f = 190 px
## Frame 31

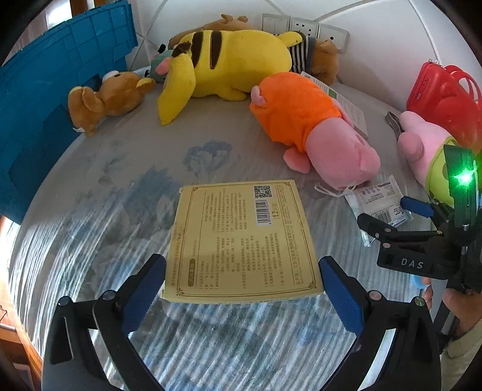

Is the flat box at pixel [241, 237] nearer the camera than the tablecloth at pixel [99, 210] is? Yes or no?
yes
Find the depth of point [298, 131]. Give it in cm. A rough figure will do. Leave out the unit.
20
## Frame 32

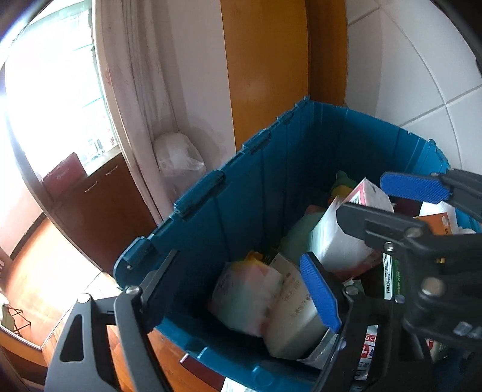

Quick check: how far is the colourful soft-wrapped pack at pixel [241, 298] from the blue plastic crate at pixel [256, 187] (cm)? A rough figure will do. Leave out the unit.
15
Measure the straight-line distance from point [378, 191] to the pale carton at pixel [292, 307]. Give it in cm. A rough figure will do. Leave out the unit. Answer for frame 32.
16
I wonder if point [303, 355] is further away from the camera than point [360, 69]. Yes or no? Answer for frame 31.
no
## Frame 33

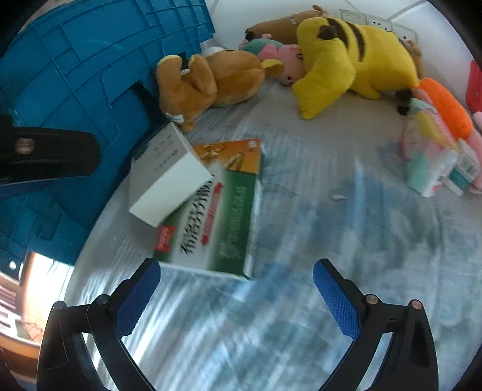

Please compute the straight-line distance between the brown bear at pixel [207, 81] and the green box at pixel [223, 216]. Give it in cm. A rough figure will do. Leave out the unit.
17
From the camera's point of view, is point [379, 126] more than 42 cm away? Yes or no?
no
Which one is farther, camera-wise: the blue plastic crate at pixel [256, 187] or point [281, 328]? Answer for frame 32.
blue plastic crate at pixel [256, 187]
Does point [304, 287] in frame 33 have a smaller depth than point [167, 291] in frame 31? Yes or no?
no
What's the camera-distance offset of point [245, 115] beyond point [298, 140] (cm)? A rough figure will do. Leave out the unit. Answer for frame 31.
9
